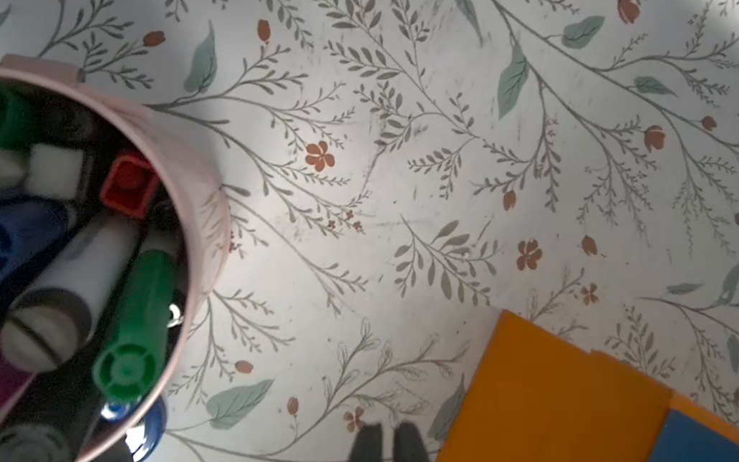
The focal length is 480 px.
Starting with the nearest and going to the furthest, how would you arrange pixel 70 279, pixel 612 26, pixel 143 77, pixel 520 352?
pixel 70 279 → pixel 143 77 → pixel 520 352 → pixel 612 26

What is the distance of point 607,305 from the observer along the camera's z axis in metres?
0.285

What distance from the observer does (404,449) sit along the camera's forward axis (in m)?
0.089

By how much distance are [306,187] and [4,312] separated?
153 millimetres

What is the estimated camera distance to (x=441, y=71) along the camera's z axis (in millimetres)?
251

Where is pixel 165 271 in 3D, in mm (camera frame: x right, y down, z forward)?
(-50, 9, 123)

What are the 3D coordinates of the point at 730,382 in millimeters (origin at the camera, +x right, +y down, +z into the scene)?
(228, 88, 308)

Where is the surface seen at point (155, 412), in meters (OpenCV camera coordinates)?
(-0.096, 0.075, 0.231)

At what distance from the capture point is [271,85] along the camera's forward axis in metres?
0.234

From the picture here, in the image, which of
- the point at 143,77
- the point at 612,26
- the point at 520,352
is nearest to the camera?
the point at 143,77

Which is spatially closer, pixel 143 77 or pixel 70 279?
pixel 70 279

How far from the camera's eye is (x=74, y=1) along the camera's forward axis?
21.2cm

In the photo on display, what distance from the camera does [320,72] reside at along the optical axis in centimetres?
23.8

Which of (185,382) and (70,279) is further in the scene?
(185,382)

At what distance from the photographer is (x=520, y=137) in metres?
0.264

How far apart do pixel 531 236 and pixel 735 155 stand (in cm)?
15.1

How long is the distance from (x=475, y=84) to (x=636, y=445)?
0.171 meters

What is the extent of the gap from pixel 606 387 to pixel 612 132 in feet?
0.505

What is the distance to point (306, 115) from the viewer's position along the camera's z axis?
238 millimetres

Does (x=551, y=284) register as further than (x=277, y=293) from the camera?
Yes

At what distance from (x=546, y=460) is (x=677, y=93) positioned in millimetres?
219

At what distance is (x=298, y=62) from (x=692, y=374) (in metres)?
0.292

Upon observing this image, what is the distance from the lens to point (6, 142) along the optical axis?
0.116m
